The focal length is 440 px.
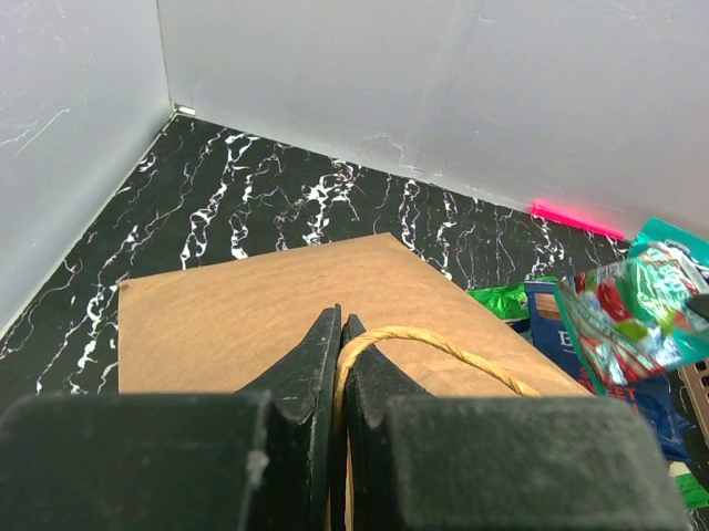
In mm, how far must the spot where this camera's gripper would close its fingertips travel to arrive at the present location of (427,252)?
455

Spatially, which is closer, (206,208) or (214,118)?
(206,208)

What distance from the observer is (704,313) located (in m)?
0.344

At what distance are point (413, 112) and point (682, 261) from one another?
38.7 centimetres

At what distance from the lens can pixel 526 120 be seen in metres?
0.601

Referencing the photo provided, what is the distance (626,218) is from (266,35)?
614 mm

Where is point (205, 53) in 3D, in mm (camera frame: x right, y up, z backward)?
(-200, 305, -609)

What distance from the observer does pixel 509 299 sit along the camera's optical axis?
544mm

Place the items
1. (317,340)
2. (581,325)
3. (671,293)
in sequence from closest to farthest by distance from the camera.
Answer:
1. (317,340)
2. (671,293)
3. (581,325)

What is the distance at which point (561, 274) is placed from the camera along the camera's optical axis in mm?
616

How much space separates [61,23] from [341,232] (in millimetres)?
369

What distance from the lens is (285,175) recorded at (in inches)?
24.64

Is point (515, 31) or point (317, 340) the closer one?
point (317, 340)

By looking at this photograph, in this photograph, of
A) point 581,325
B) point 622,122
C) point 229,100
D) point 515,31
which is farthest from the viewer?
point 229,100

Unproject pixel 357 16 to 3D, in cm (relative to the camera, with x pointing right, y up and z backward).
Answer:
(1.4, 31.9, -54.2)

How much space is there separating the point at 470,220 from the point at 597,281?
25.7 centimetres

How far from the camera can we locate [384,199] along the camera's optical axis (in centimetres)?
63.7

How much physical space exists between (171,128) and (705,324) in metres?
0.673

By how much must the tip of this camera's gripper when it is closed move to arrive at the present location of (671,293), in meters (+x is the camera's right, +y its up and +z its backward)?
(0.277, -0.002, -0.213)

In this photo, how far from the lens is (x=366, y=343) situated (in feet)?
0.362

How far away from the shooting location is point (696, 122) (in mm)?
566

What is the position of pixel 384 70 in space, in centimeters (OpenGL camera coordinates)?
(5.2, 26.9, -58.5)

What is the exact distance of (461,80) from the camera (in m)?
0.577

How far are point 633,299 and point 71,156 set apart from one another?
0.591m

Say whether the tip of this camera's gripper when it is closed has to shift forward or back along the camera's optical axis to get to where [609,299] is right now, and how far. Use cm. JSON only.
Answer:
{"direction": "forward", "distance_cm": 24.5}

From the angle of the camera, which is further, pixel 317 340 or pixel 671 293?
pixel 671 293

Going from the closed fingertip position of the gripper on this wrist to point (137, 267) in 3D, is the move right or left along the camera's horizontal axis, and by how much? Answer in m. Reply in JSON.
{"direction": "left", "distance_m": 0.232}
